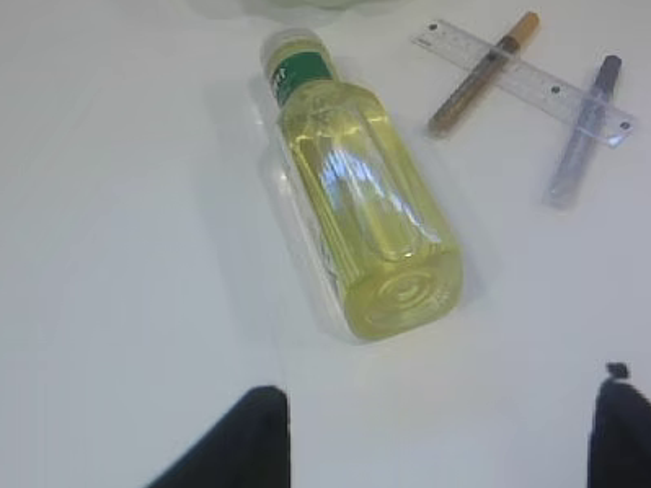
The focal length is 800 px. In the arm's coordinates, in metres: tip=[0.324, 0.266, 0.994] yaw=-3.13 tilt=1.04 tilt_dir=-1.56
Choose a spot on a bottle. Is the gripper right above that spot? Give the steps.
Bottle: at (389, 250)
Where the gripper would land: below the picture
Gap right in the picture ≈ -0.020 m
Gap up in the picture ≈ 0.171 m
Picture right, in the arm's axes = (cos(yaw), sin(yaw)) = (cos(-3.13), sin(-3.13)) = (-1.000, -0.012)
Picture up, in the arm's axes = (-sin(yaw), cos(yaw)) = (0.012, -1.000)
Move = gap right × picture right + gap up × picture up = -0.020 × (-1.000, -0.012) + 0.171 × (0.012, -1.000) = (0.022, -0.171) m
New position = tip + move = (0.324, 0.266) + (0.022, -0.171) = (0.346, 0.095) m
Length of the move = √(0.022² + (-0.171)²) = 0.172 m
Lined up (within 0.02 m)? 0.172 ≥ 0.02, so no
